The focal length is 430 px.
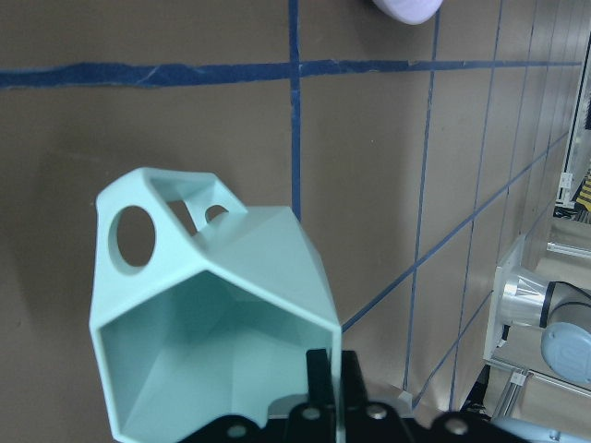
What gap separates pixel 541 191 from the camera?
1.29m

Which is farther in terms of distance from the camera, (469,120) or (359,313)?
(469,120)

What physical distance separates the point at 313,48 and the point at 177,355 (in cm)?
21.8

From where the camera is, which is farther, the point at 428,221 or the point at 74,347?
the point at 428,221

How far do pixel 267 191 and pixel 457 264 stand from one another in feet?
1.66

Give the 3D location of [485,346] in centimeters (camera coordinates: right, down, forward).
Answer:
(45.5, 30.0, 103.9)

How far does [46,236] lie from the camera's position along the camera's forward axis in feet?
0.58

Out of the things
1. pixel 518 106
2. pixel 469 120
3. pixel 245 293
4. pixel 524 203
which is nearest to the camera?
pixel 245 293

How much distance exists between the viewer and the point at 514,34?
0.70 meters

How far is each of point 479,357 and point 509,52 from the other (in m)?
0.69

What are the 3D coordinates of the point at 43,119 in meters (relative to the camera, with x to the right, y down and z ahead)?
(-0.100, -0.041, 0.168)

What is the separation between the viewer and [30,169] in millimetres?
167

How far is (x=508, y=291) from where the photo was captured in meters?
1.01

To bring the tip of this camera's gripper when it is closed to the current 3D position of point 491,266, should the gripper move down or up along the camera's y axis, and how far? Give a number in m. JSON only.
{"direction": "down", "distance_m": 0.035}

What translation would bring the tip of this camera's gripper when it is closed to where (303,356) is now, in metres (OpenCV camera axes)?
(-0.010, 0.001, 0.027)

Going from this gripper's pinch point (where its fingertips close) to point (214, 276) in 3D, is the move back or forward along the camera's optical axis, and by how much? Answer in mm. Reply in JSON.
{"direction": "forward", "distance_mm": 63}

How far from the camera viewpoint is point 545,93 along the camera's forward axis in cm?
102.3

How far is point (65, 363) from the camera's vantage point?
0.20 meters

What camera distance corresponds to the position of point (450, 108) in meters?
0.53

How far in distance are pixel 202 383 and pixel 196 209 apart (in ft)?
0.27

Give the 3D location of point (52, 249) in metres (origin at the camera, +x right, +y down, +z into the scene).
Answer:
(-0.104, 0.011, 0.180)

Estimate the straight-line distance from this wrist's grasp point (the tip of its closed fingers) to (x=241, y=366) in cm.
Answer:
4.9

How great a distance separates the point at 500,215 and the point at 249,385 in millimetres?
834

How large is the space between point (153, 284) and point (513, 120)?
0.85m

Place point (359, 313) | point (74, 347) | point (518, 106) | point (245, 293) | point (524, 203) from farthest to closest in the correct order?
point (524, 203)
point (518, 106)
point (359, 313)
point (245, 293)
point (74, 347)

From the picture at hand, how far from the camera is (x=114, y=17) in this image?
181mm

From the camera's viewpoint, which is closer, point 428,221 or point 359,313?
point 359,313
